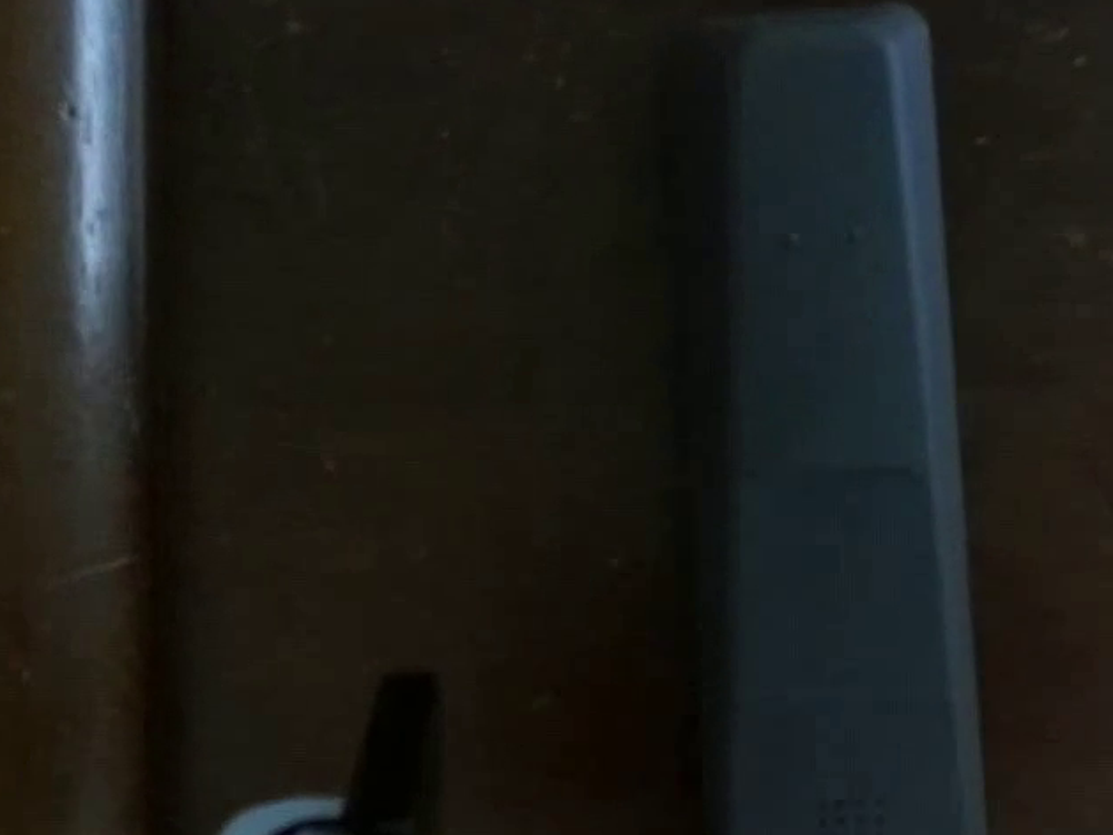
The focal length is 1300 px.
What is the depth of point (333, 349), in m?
0.242
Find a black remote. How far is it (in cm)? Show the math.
Location: (843, 508)
Endpoints: (697, 521), (962, 503)
Size in pixels = √((962 − 697)² + (521 − 503)²) = 266 px
Physical size ≈ 4.3 cm
Distance from the camera = focal length × physical size ÷ size in pixels = 1300 × 4.3 ÷ 266 = 21.0 cm
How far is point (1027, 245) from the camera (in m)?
0.230
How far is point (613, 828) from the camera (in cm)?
23.6
